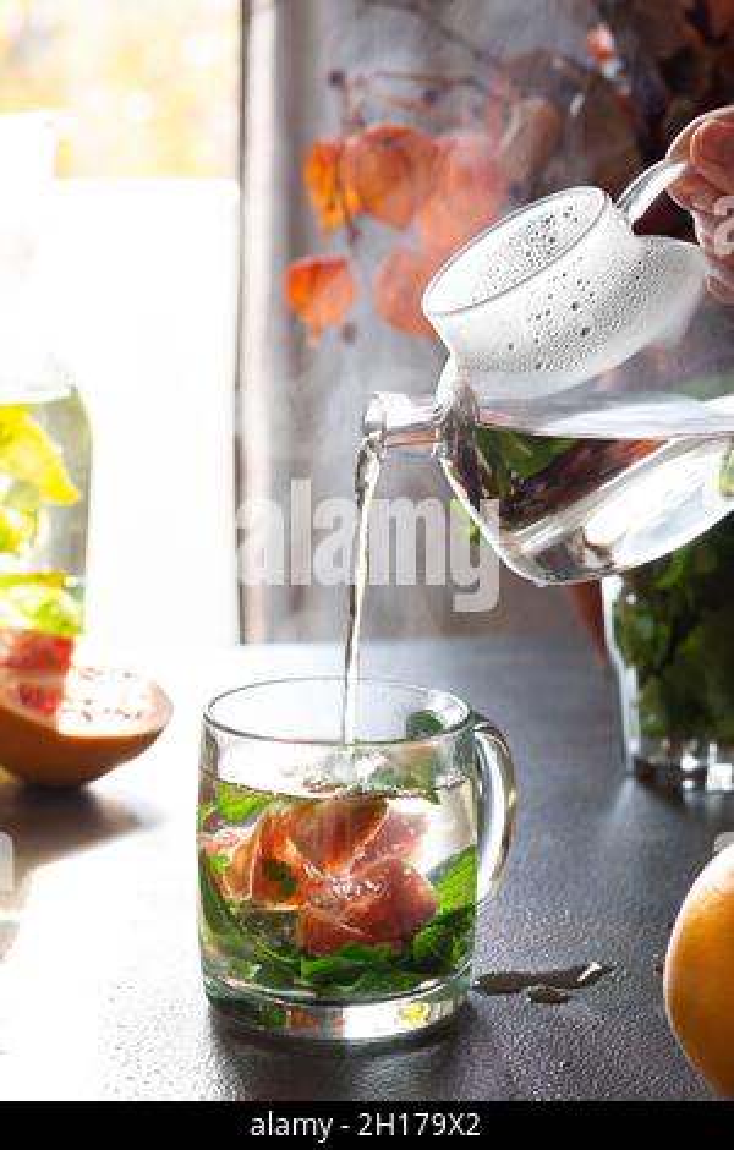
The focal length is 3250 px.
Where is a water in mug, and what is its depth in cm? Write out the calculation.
Location: (336, 889)
Opposite edges: (201, 904), (475, 874)
Size in pixels = √((475 − 201)² + (904 − 874)²) = 276 px
True size ≈ 7.8 cm
Distance from the camera = focal length × true size ÷ size in pixels = 3250 × 7.8 ÷ 276 = 91.8 cm
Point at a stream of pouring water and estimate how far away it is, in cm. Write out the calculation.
Location: (358, 573)
Opposite edges: (346, 742), (370, 436)
Size in pixels = √((370 − 346)² + (742 − 436)²) = 307 px
True size ≈ 9.4 cm
Distance from the camera = focal length × true size ÷ size in pixels = 3250 × 9.4 ÷ 307 = 99.5 cm
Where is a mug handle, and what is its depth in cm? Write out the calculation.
Location: (493, 806)
Opposite edges: (490, 896), (493, 725)
Size in pixels = √((493 − 490)² + (896 − 725)²) = 171 px
True size ≈ 5.2 cm
Distance from the camera = focal length × true size ÷ size in pixels = 3250 × 5.2 ÷ 171 = 98.8 cm
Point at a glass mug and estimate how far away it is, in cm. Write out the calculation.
Location: (346, 855)
Opposite edges: (316, 1038), (375, 683)
Size in pixels = √((375 − 316)² + (1038 − 683)²) = 360 px
True size ≈ 10.3 cm
Distance from the camera = focal length × true size ÷ size in pixels = 3250 × 10.3 ÷ 360 = 93.0 cm
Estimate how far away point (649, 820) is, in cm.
115.0
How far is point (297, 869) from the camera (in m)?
0.919
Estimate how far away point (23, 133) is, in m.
1.337
